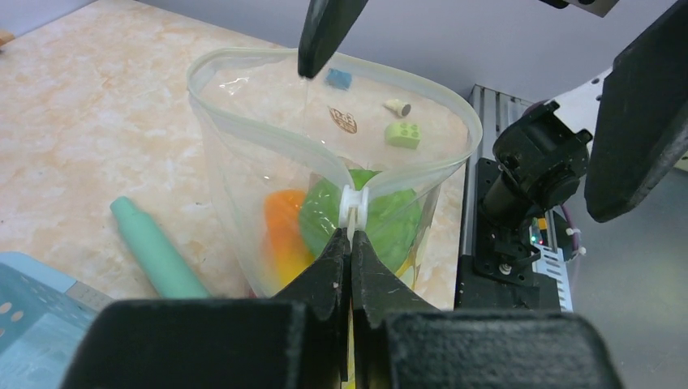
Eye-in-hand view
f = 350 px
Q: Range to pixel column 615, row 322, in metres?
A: I'd say 0.388 m.
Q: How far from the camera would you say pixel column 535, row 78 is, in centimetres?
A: Around 63.2 cm.
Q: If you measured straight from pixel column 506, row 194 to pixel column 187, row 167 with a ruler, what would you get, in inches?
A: Around 15.1 in.
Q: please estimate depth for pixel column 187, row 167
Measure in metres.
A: I'd estimate 0.426 m.
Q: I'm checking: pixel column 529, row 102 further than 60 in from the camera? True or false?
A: False
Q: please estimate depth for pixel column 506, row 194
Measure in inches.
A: Roughly 16.1 in from the viewpoint.
